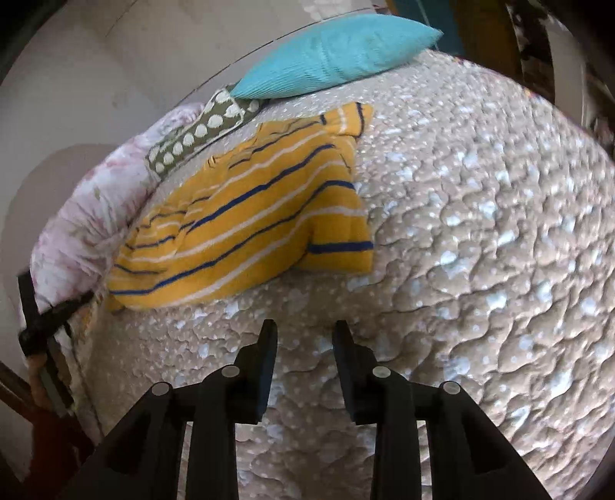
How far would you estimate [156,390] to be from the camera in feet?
0.200

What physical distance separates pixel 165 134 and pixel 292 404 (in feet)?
3.210

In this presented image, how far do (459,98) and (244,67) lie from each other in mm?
2042

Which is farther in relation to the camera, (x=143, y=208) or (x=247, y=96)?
(x=143, y=208)

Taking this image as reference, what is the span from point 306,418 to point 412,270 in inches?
3.78

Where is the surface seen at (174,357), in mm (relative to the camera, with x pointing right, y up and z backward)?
(-112, -82, -170)

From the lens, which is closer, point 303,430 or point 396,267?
point 303,430

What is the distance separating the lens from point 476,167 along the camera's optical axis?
0.419 ft

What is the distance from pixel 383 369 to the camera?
2.94 inches

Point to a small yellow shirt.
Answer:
(246,215)

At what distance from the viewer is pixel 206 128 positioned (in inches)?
18.23

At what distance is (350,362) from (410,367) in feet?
0.115

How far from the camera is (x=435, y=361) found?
0.089 meters

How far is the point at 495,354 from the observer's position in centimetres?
7.5

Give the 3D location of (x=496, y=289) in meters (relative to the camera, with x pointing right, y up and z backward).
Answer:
(0.096, -0.013, -0.089)

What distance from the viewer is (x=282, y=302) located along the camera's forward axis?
14.8 centimetres

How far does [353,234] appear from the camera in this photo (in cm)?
13.2

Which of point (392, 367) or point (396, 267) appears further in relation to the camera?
point (396, 267)
